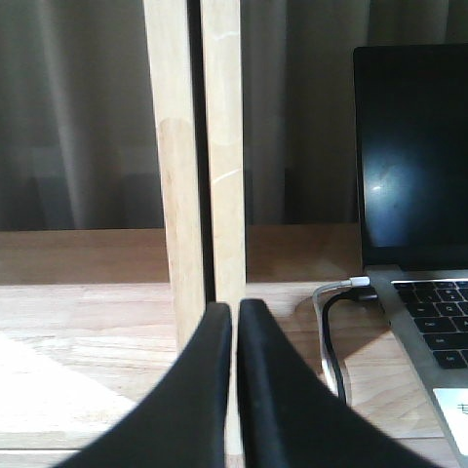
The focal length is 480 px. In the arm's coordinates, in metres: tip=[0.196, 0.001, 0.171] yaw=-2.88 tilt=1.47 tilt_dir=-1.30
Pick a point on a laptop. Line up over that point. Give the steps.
Laptop: at (456, 119)
Spot straight below the gripper: below the image
Offset right in the image ~ 0.214 m
Offset up in the image ~ 0.361 m
Image right, in the arm's axes = (cos(yaw), sin(yaw)) = (cos(-2.88), sin(-2.88)) = (-0.966, -0.259)
Image up, in the arm's axes = (-sin(yaw), cos(yaw)) = (0.259, -0.966)
Move = offset right * image right + offset up * image up = 0.214 * (-0.966, -0.259) + 0.361 * (0.259, -0.966) = (-0.113, -0.404) m
Goal = tip + move = (0.196, 0.001) + (-0.113, -0.404) = (0.083, -0.403) m
Length of the move = sqrt((-0.113)**2 + (-0.404)**2) = 0.420 m
Already lined up (within 0.02 m)? 0.420 >= 0.02, so no
